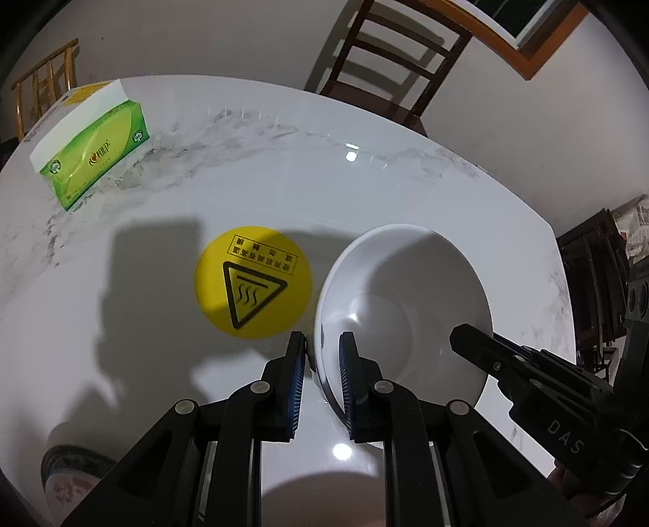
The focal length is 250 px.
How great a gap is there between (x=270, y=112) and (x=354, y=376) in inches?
13.12

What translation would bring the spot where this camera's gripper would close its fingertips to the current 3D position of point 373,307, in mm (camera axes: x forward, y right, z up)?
(37, 35, 13)

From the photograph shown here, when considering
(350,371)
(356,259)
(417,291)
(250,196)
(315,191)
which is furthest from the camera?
(315,191)

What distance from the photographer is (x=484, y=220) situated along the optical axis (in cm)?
33.4

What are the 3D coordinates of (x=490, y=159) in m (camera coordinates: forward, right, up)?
(0.939, 0.833, 0.579)

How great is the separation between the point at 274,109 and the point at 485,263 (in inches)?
14.28

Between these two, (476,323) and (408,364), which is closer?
(476,323)

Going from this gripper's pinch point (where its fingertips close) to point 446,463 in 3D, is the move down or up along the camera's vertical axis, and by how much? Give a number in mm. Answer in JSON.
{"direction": "down", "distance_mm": 19}

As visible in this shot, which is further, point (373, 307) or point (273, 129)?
point (273, 129)

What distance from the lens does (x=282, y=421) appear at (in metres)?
0.068

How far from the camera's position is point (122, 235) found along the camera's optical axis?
173 mm

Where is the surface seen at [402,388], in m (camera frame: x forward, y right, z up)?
(0.075, 0.027, -0.038)

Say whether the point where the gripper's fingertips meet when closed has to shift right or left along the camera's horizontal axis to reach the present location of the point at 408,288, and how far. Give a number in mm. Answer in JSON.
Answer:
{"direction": "right", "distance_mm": 58}

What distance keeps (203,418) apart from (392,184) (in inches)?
11.87

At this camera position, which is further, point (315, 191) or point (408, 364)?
point (315, 191)

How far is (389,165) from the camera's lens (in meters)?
0.302

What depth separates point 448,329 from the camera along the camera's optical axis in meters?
0.150

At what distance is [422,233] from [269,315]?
0.127m

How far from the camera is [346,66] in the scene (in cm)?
66.4

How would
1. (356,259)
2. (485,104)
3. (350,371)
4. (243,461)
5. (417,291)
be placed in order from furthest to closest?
(485,104), (417,291), (356,259), (350,371), (243,461)

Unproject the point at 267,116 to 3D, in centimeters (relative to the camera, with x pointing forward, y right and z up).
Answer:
(27.5, -7.4, 21.0)

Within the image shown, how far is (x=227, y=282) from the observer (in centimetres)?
19.1

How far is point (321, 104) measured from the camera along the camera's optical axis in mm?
318

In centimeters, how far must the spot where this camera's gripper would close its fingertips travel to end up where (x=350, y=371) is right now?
4.4

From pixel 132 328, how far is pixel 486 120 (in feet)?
4.154

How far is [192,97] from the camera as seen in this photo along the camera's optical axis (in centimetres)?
25.7

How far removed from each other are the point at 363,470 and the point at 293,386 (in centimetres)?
15.9
